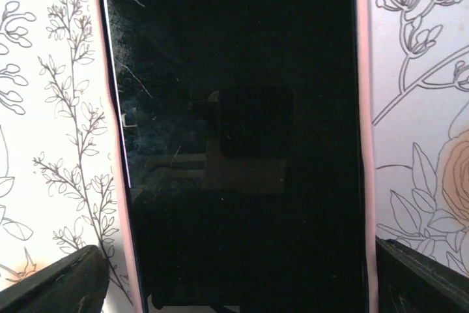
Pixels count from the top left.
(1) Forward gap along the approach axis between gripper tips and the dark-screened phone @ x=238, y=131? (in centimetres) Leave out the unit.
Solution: 1.4
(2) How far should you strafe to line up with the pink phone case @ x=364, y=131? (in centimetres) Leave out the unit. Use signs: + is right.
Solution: 4.0
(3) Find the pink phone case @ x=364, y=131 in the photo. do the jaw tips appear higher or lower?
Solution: lower
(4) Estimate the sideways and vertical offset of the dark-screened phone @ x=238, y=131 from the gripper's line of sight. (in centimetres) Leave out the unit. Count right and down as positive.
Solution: -0.1, -4.1
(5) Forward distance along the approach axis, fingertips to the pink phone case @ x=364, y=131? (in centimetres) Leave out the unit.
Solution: 1.5
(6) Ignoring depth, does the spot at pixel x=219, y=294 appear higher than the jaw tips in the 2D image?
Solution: no
